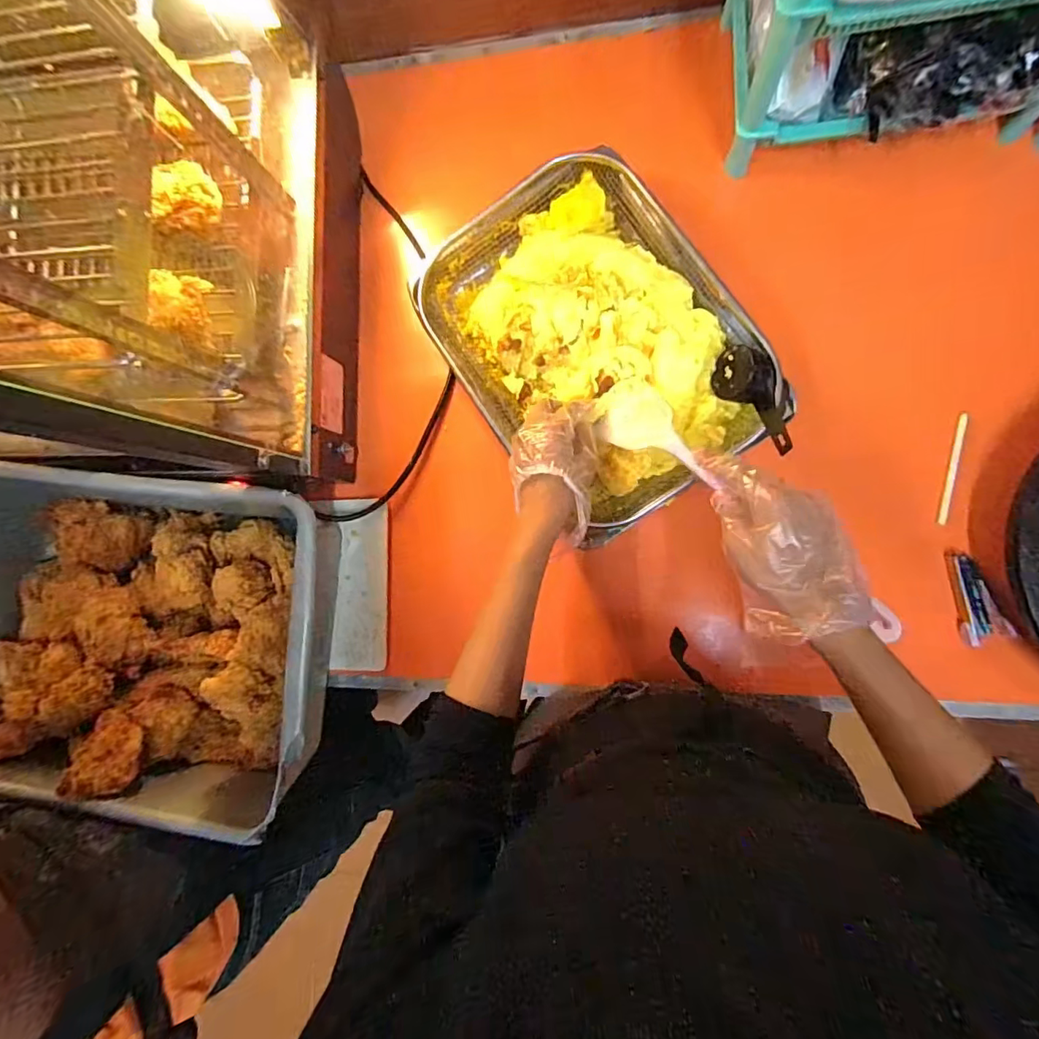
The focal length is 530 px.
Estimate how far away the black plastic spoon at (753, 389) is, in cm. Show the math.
Opposite edges: (712, 372), (792, 446)
Physical size parallel to the image plane ≈ 10.7 cm
Apparent size = √((792 − 712)² + (446 − 372)²) = 109 px
Distance = focal length × physical size / apparent size = 530 × 10.7 / 109 = 52.0 cm
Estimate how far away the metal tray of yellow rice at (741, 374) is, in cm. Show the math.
Opposite edges: (485, 210), (695, 482)
Physical size parallel to the image plane ≈ 37.7 cm
Apparent size = √((695 − 485)² + (482 − 210)²) = 344 px
Distance = focal length × physical size / apparent size = 530 × 37.7 / 344 = 58.1 cm
